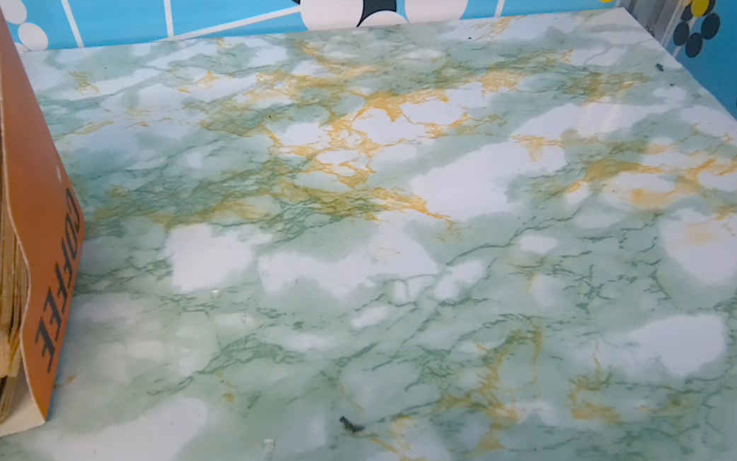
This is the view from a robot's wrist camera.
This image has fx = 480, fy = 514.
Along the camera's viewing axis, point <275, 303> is 0.211 metres out.
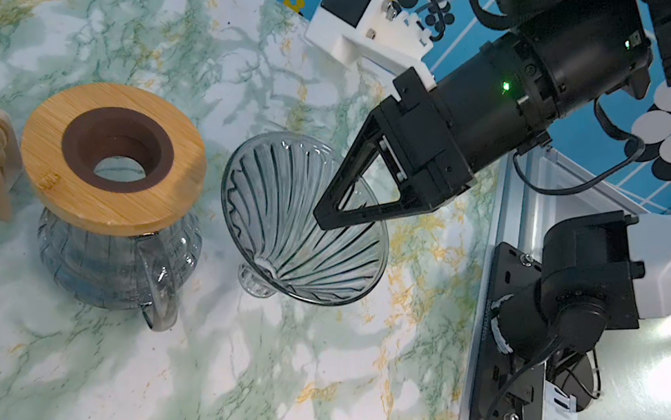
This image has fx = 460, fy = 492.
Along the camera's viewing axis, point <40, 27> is 0.445 metres out.
